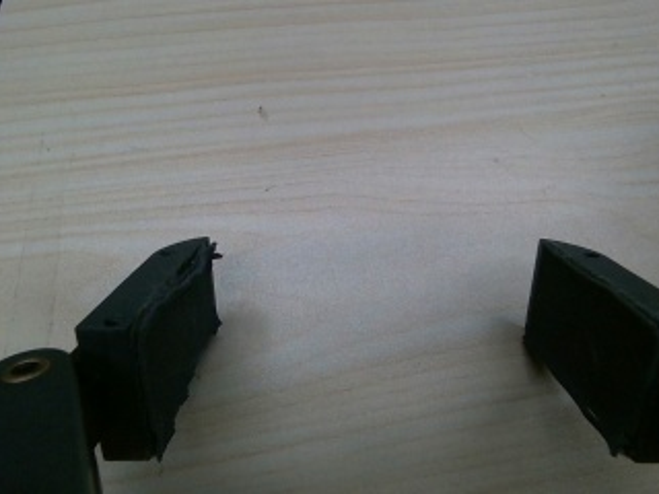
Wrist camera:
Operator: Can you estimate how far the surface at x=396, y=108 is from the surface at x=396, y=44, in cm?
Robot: 3.1 cm
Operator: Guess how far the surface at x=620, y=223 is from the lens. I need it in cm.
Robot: 11.8 cm
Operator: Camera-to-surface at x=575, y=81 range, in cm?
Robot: 14.5 cm
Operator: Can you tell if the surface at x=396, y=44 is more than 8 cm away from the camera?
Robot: yes
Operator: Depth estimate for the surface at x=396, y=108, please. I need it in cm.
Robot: 14.0 cm
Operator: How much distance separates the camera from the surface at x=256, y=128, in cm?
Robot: 13.6 cm
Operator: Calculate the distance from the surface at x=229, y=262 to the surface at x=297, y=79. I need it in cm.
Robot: 6.9 cm
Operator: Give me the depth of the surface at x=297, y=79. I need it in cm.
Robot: 14.7 cm
